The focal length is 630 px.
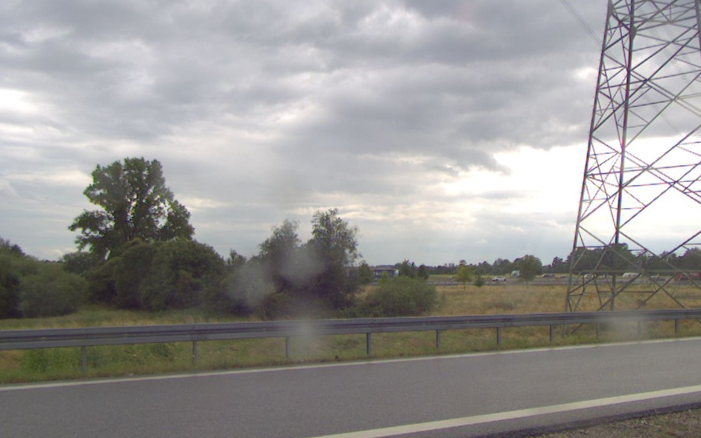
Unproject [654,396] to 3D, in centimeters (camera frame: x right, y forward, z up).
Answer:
(377, 788, -214)

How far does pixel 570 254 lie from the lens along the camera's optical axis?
1739 inches

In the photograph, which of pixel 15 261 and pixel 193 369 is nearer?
pixel 193 369

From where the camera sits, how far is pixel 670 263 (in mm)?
40110

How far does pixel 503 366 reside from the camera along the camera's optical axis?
10.7 metres

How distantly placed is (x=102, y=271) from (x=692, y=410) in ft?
256

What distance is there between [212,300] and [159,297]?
9.64 m

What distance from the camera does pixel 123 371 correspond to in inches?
402

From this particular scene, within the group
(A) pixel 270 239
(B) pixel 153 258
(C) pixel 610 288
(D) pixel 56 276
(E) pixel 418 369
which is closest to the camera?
(E) pixel 418 369

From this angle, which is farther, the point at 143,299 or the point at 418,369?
the point at 143,299

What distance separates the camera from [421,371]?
10.0m

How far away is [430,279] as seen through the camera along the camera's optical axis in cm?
5834

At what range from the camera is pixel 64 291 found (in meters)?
61.7

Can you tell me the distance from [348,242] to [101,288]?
3571cm

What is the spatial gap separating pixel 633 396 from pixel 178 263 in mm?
64308

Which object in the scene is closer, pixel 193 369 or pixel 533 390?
pixel 533 390

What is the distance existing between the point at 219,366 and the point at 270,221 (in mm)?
50863

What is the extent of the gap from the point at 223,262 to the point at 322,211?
21.0m

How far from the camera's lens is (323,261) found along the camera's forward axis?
60.0m

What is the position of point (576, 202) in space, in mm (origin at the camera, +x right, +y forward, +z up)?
(15527, 44394, 1044)

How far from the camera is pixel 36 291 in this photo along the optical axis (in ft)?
196

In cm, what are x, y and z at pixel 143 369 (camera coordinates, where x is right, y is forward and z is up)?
(-357, 1054, -249)

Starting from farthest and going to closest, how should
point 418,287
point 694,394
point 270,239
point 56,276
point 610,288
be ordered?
point 56,276 → point 270,239 → point 418,287 → point 610,288 → point 694,394
